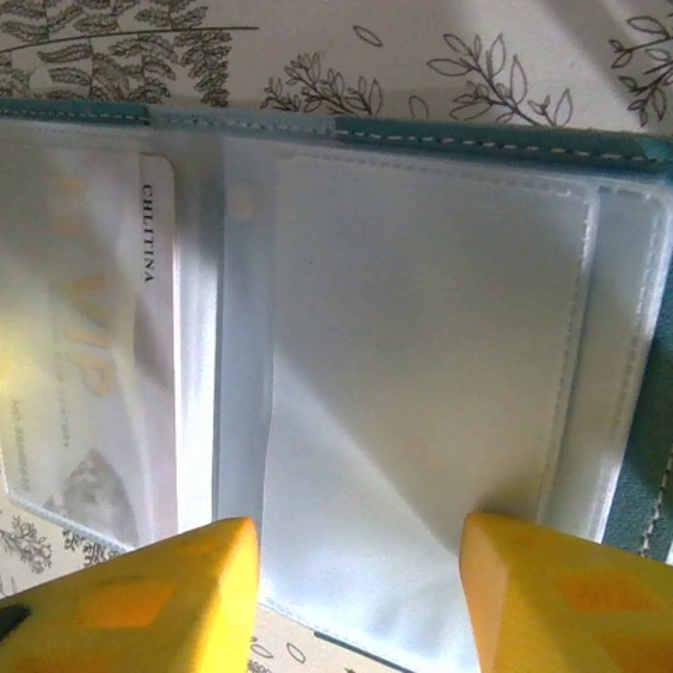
| the credit cards near (86, 365) along-axis offset from the jaw tips | 0.033 metres. |
| sideways and up-down fingertip shift to the credit cards near (86, 365) | Left: 0.059 metres, up: 0.017 metres. |
